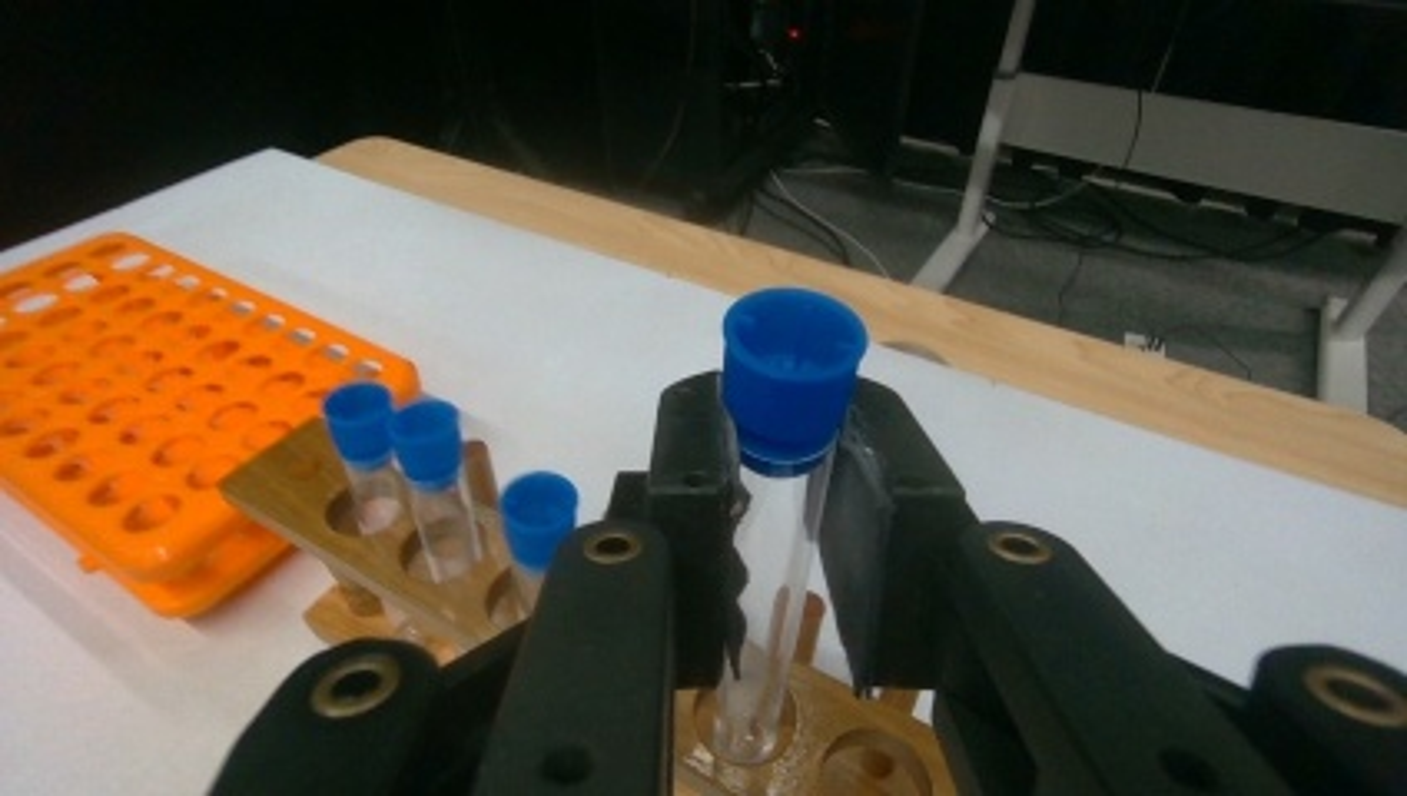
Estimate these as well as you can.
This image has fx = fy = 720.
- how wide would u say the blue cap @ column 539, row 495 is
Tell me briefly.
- The blue cap @ column 539, row 495 has a width of 0.014m.
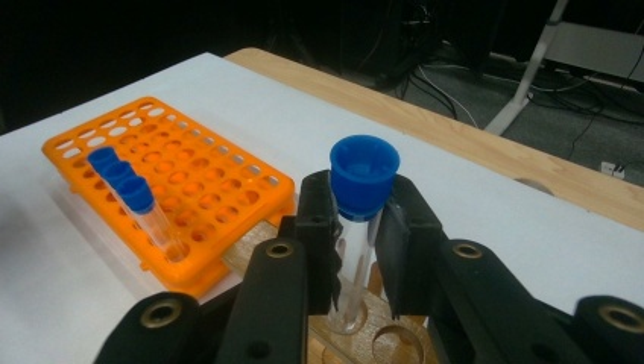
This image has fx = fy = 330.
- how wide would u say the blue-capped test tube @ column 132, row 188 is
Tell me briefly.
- The blue-capped test tube @ column 132, row 188 has a width of 0.015m.
